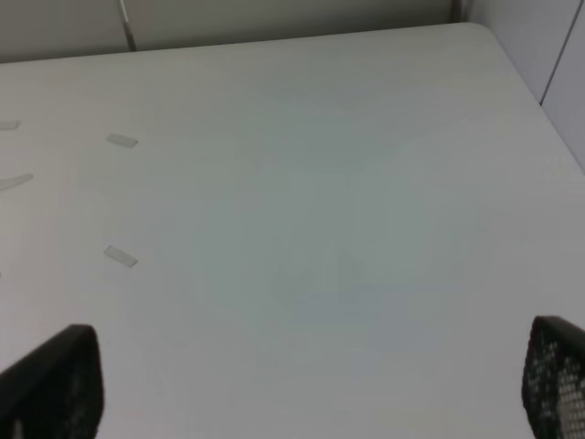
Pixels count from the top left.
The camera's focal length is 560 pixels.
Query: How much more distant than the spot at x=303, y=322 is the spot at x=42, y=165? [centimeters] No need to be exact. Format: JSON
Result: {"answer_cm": 12}
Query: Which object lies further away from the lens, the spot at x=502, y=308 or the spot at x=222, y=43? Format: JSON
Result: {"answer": "spot at x=222, y=43"}
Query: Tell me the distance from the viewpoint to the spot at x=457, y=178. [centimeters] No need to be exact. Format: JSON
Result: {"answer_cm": 52}
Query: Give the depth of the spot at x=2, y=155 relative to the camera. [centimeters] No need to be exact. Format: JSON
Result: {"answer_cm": 55}
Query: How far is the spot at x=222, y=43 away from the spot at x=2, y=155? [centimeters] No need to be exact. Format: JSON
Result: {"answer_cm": 30}
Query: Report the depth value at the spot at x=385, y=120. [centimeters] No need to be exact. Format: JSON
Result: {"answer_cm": 58}
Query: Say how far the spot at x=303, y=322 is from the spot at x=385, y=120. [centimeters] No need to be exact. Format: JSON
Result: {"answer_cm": 26}
